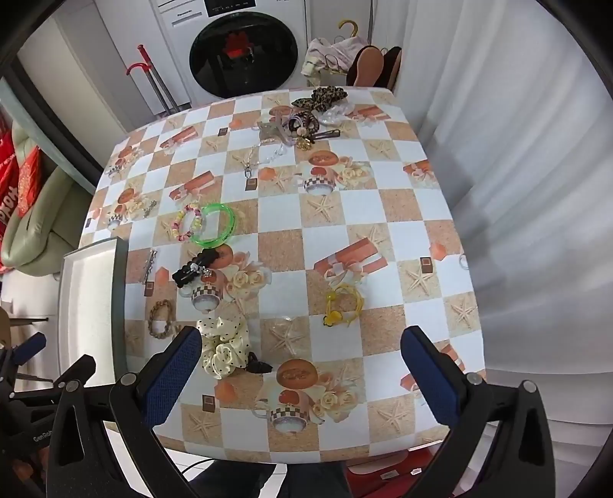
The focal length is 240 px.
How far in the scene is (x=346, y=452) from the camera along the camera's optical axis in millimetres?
234

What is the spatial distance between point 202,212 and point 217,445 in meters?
0.37

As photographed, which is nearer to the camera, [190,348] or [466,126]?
[190,348]

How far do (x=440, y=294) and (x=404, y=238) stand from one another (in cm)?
10.3

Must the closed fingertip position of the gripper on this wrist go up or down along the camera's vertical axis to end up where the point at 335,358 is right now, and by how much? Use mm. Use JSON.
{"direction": "down", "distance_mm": 90}

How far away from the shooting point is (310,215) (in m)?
0.36

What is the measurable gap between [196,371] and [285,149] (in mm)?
404

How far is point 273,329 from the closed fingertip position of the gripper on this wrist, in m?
0.19

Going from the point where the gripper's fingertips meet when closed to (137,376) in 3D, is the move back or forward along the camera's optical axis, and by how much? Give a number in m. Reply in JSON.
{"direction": "back", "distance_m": 0.063}

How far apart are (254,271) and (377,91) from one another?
0.54 metres

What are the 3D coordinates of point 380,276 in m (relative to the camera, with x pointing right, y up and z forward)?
(0.113, -0.022, 0.321)

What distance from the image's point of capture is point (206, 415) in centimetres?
26.2

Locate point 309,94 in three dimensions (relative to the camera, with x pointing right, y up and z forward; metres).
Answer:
(0.021, 0.402, 0.463)

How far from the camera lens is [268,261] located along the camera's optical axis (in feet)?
1.10

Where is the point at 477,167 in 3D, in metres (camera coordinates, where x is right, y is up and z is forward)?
(0.437, 0.233, 0.428)

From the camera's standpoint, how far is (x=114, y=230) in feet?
1.24

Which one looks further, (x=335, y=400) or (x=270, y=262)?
(x=270, y=262)

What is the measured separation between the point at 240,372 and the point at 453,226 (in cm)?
40.6

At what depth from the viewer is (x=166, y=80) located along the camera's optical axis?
2.503ft

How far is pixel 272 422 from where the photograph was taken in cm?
25.8

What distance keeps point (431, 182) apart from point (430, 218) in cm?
8.3

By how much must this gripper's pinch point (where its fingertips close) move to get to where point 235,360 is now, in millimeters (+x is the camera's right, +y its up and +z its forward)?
(-79, -82, 129)

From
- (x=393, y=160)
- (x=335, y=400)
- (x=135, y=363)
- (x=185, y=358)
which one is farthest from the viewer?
(x=393, y=160)

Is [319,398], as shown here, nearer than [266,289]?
Yes

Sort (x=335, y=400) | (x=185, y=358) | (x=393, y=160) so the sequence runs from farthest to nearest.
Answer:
(x=393, y=160)
(x=335, y=400)
(x=185, y=358)

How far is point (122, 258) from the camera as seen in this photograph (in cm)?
33.9

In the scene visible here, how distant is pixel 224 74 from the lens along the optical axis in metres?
0.79
